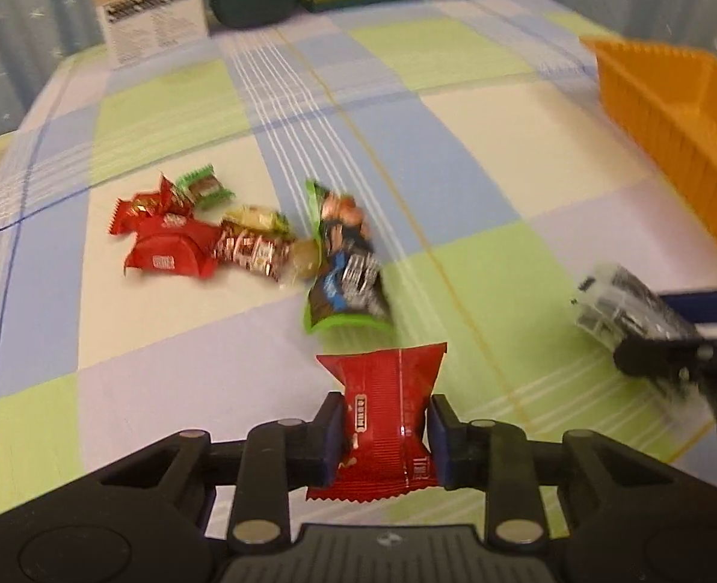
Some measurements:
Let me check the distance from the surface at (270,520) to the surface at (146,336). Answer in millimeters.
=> That's roughly 208 millimeters.
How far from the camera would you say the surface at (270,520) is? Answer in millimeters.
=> I'd say 64 millimeters.
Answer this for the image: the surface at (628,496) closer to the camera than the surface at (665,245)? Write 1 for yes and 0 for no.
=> 1
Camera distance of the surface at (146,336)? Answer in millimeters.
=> That's 241 millimeters.
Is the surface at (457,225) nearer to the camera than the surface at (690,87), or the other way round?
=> The surface at (457,225) is nearer.
